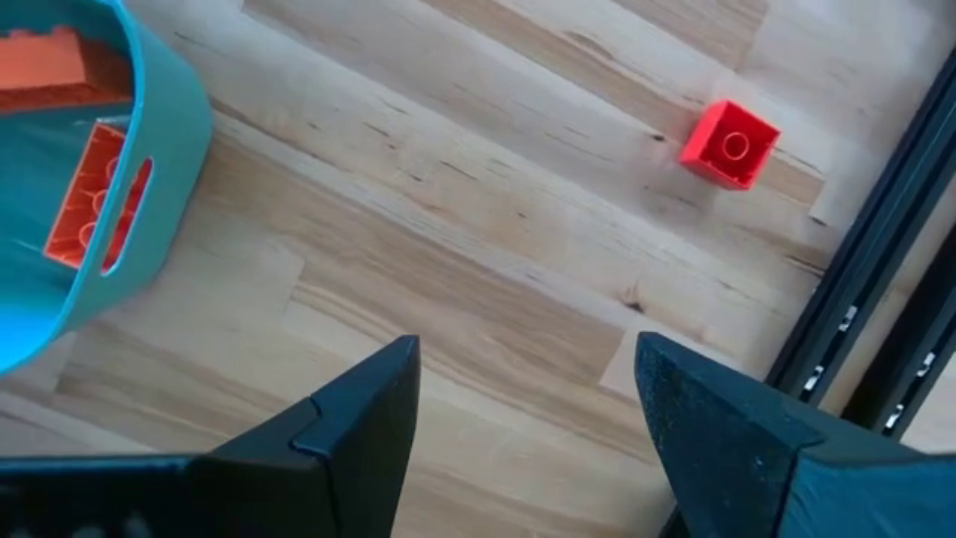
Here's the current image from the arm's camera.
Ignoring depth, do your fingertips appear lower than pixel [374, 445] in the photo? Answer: no
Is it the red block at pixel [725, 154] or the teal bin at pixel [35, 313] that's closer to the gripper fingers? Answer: the red block
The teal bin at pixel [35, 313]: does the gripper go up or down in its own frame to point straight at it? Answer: down
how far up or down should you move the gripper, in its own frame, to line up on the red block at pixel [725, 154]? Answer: 2.6 cm up
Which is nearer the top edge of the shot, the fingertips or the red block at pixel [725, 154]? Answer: the red block at pixel [725, 154]
